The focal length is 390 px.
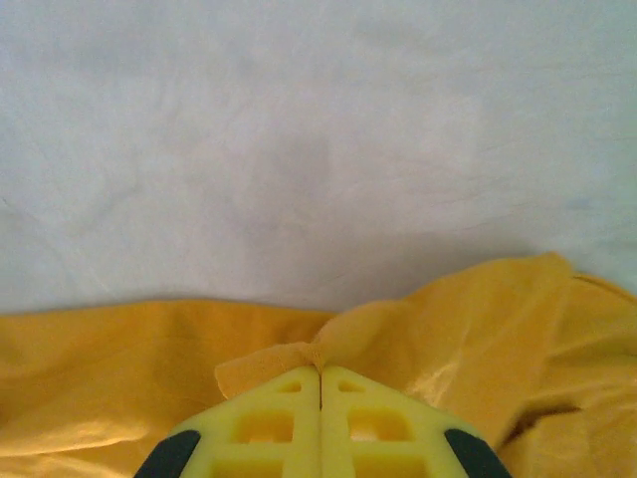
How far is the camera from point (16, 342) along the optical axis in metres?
0.178

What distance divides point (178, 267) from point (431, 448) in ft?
0.493

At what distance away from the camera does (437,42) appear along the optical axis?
0.169 m

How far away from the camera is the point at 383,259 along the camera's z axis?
18.7 centimetres

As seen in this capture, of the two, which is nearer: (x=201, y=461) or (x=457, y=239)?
(x=201, y=461)

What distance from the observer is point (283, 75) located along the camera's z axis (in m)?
0.169

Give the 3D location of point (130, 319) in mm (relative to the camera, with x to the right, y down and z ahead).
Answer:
(-85, 37, 181)

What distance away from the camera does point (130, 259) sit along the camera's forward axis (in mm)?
182

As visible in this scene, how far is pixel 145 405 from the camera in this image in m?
0.160

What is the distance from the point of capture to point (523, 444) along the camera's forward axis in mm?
196

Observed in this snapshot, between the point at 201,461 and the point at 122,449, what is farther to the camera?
the point at 122,449

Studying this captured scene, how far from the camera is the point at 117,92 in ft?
0.548

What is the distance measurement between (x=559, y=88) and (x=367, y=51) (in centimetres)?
8.9

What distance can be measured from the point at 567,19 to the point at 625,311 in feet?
0.443

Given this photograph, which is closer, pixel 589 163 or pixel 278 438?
pixel 278 438

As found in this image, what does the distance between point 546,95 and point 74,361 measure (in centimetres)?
24.6

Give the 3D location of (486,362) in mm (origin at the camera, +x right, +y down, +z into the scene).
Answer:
(75, 53, 169)
